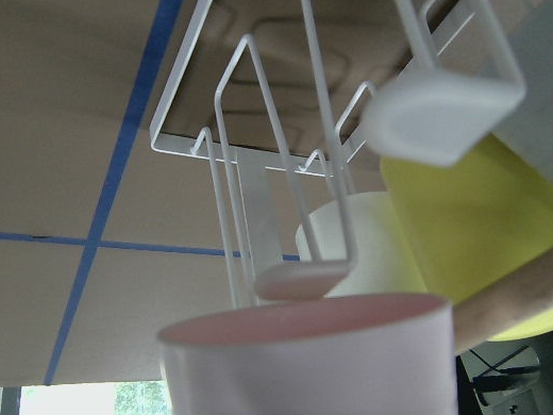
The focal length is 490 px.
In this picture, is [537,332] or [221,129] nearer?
[537,332]

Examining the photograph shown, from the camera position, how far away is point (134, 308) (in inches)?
19.90

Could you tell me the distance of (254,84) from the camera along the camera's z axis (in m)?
0.278

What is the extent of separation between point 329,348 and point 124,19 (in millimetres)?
197

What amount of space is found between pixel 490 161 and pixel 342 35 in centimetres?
11.7

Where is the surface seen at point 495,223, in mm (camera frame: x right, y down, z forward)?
(76, 6, 170)

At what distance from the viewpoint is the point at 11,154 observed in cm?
29.3

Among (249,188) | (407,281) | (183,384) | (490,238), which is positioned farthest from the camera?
(249,188)

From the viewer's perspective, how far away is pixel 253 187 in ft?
1.012

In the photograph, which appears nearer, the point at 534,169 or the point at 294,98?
the point at 534,169

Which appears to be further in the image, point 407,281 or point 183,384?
point 407,281

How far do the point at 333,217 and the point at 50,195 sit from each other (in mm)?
198

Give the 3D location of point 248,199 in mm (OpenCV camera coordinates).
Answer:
(-17, -5, 301)

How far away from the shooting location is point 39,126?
0.278m

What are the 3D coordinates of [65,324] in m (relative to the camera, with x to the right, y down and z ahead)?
(-0.220, 0.121, 0.510)

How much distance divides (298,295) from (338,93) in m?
0.185

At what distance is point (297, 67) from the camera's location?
273 mm

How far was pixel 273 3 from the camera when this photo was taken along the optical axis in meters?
0.237

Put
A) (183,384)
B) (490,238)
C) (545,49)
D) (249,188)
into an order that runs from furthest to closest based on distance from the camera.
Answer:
(249,188) → (490,238) → (545,49) → (183,384)

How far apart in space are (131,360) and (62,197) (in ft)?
1.224

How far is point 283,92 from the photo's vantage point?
287 mm

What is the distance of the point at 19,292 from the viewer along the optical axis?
43.6cm

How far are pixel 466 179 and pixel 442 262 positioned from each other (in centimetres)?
3.2
